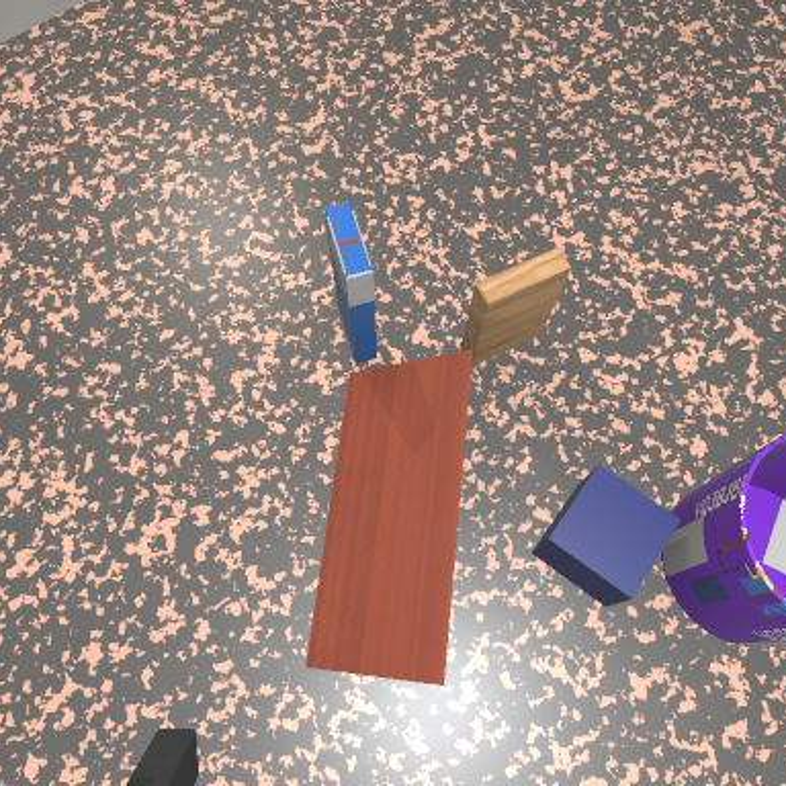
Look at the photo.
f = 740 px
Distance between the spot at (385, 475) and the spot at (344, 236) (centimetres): 10
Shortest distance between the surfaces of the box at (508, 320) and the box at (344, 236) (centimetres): 4
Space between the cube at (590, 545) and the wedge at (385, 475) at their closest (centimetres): 4
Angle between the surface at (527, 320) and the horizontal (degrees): 90
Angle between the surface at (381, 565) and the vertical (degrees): 52
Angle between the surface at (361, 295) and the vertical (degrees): 0
